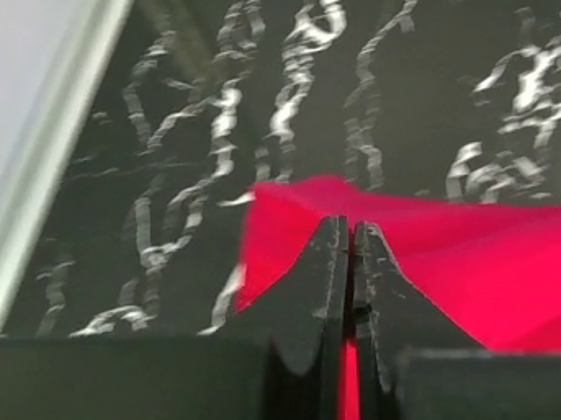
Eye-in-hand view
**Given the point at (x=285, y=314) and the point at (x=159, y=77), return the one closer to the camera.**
The point at (x=285, y=314).

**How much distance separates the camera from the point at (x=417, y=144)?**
Around 0.346m.

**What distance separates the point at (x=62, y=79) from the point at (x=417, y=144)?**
Around 0.215m.

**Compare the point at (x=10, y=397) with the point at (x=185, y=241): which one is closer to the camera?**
The point at (x=10, y=397).

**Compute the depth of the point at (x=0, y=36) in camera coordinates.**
Around 0.375m.

